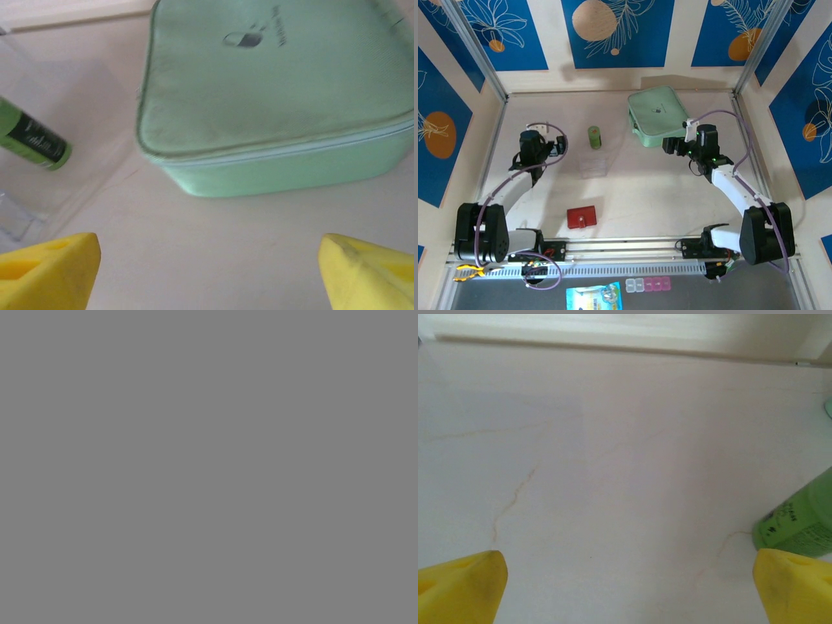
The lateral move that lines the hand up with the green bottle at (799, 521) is 12.6 cm right.
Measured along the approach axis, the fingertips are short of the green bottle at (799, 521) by 8.2 cm.
